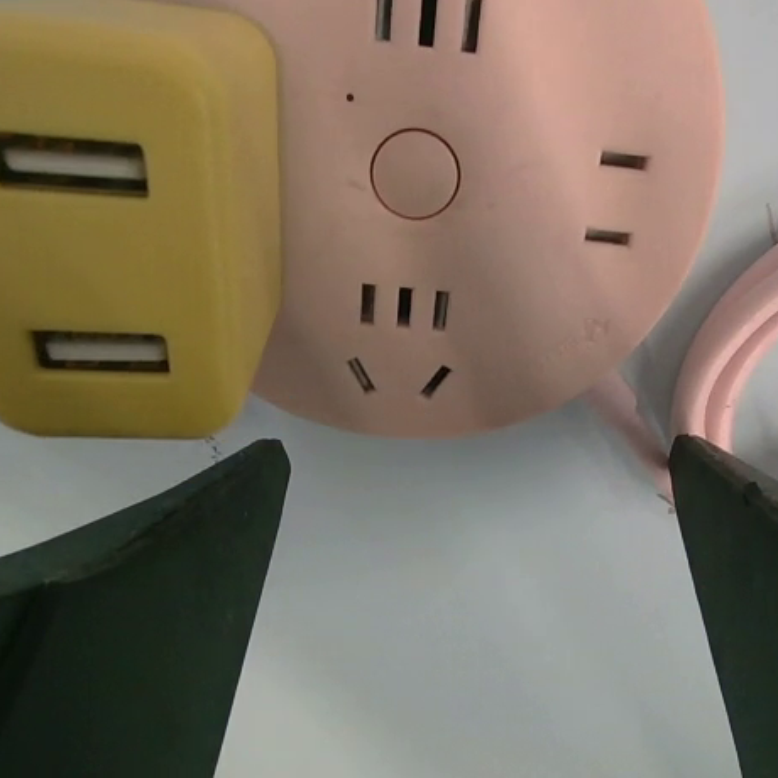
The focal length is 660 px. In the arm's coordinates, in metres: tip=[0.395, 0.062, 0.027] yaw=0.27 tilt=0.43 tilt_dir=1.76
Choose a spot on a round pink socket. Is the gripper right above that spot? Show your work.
Round pink socket: at (479, 186)
Going straight down, the gripper lands at: (474, 410)
Gap right in the image ~ 0.001 m
Gap up in the image ~ 0.060 m
Image right, in the arm's axes = (cos(yaw), sin(yaw)) = (cos(0.27), sin(0.27)) = (0.964, 0.267)
Image up, in the arm's axes = (-sin(yaw), cos(yaw)) = (-0.267, 0.964)
Move = gap right * image right + gap up * image up = 0.001 * (0.964, 0.267) + 0.060 * (-0.267, 0.964) = (-0.015, 0.058) m
Goal = tip + move = (0.395, 0.062) + (-0.015, 0.058) = (0.380, 0.120) m
Distance to move = sqrt((-0.015)**2 + 0.058**2) = 0.060 m
Lined up (within 0.02 m)? 0.060 >= 0.02, so no
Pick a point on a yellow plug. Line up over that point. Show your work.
Yellow plug: at (105, 220)
Going straight down, the gripper lands at: (474, 410)
Gap right in the image ~ -0.038 m
Gap up in the image ~ 0.065 m
Image right, in the arm's axes = (cos(yaw), sin(yaw)) = (cos(0.27), sin(0.27)) = (0.964, 0.267)
Image up, in the arm's axes = (-sin(yaw), cos(yaw)) = (-0.267, 0.964)
Move = gap right * image right + gap up * image up = -0.038 * (0.964, 0.267) + 0.065 * (-0.267, 0.964) = (-0.054, 0.053) m
Goal = tip + move = (0.395, 0.062) + (-0.054, 0.053) = (0.341, 0.115) m
Distance to move = sqrt((-0.054)**2 + 0.053**2) = 0.076 m
Lined up before moving (within 0.02 m)? 0.076 >= 0.02, so no
